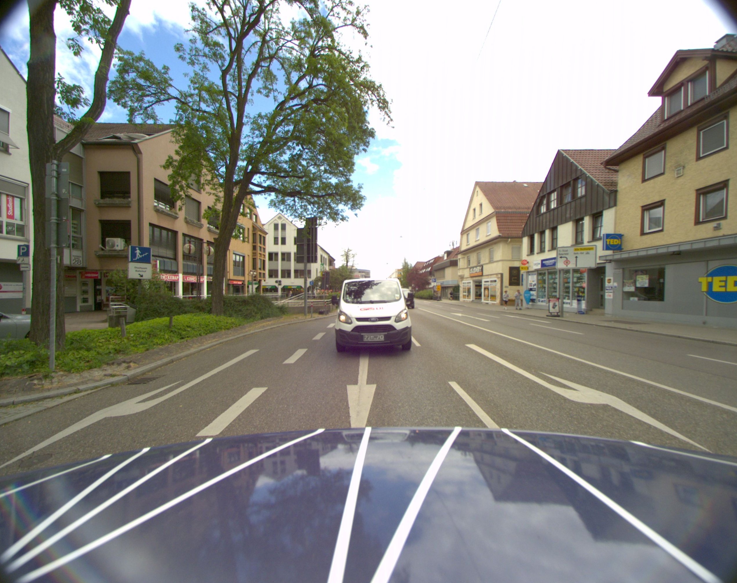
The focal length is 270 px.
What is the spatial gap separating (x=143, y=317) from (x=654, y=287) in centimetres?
2357

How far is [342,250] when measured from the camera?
76.0 metres

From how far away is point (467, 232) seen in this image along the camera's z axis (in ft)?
123

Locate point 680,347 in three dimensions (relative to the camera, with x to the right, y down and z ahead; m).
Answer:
(9.21, 1.67, 7.81)

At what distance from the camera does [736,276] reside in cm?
994

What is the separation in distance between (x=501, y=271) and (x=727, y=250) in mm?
17619

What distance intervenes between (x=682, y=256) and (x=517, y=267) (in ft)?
52.6

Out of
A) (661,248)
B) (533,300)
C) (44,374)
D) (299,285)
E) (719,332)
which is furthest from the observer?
(299,285)

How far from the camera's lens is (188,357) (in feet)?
22.6

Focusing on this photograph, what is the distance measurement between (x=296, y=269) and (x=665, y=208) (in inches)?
2113

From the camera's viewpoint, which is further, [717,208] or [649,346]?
[717,208]

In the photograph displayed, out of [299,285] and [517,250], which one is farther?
[299,285]

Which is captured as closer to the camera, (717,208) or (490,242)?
(717,208)

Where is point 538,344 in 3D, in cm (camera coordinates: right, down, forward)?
(504, 158, 787)

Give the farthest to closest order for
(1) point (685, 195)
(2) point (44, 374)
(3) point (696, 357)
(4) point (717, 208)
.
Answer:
(1) point (685, 195), (4) point (717, 208), (3) point (696, 357), (2) point (44, 374)

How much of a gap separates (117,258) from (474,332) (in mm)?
22690

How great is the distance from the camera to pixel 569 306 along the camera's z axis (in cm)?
1847

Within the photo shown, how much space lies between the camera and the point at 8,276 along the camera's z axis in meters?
15.0

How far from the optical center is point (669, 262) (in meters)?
12.1

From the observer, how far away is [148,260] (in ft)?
39.7

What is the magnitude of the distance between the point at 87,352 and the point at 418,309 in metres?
20.6

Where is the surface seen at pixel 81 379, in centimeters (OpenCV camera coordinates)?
(-534, 164, 491)

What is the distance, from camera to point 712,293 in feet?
34.9
